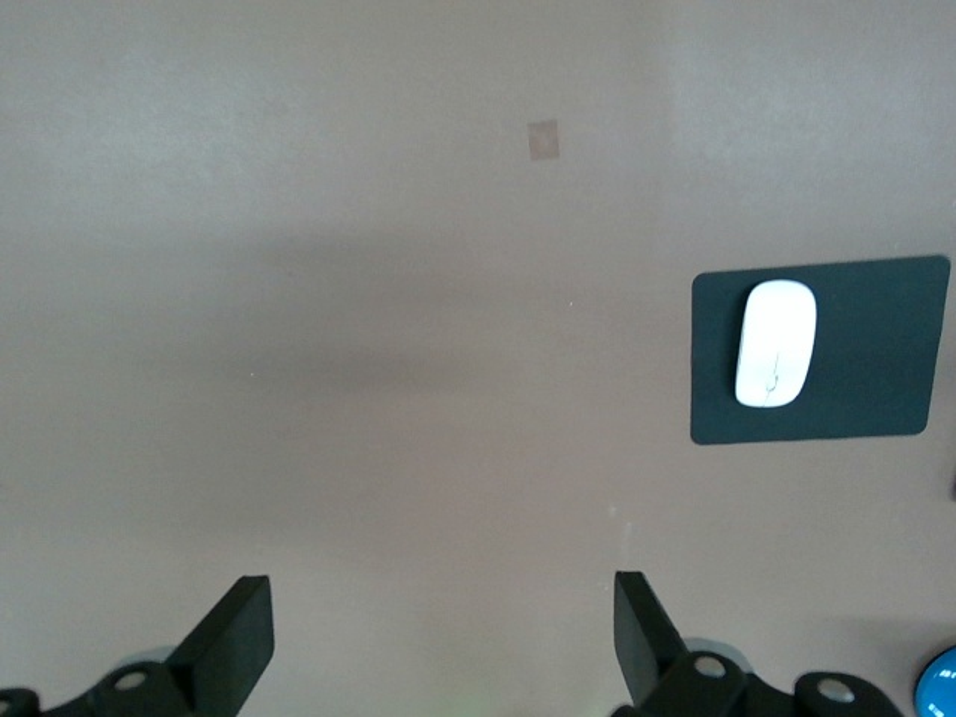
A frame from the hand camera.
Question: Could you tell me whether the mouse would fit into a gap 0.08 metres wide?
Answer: yes

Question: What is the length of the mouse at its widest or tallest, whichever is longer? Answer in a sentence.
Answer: Measured end to end, the mouse is approximately 0.113 metres.

